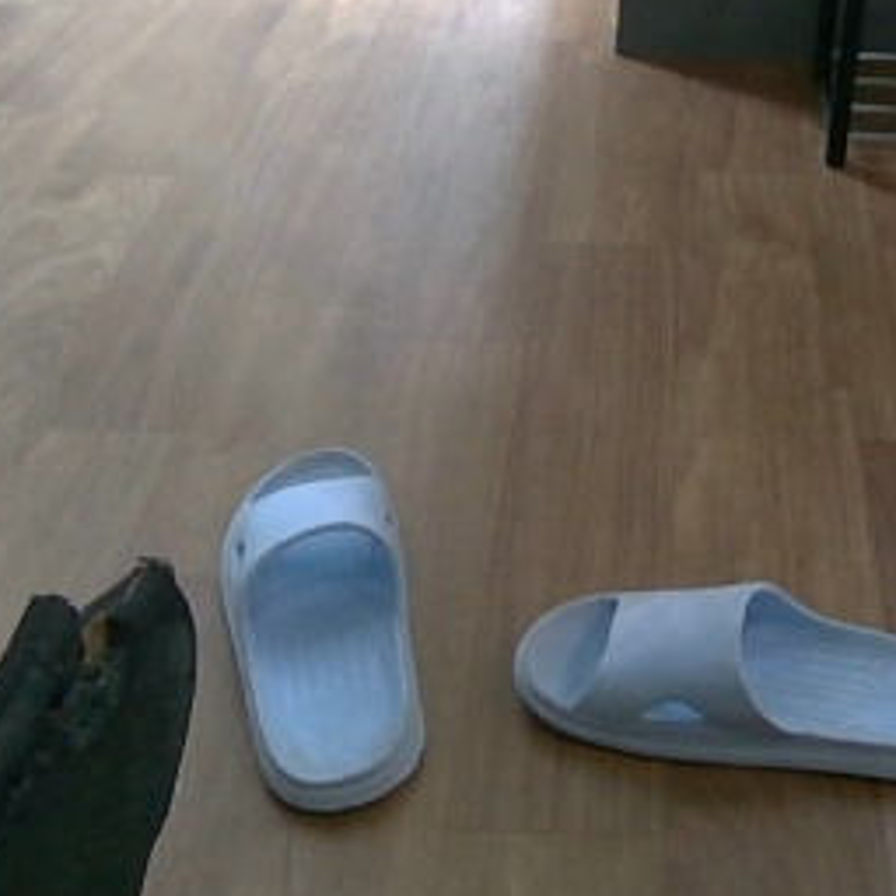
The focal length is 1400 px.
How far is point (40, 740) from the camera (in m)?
0.079
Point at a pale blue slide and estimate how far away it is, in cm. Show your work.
Position in the image: (729, 673)
Opposite edges: (744, 763), (761, 585)
Span in the image = √((761 − 744)² + (763 − 585)²) = 179 px
True span ≈ 8.7 cm
Depth = focal length × true span / span in the image = 1400 × 8.7 / 179 = 68.0 cm
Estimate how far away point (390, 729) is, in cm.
67.9
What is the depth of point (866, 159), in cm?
125.6
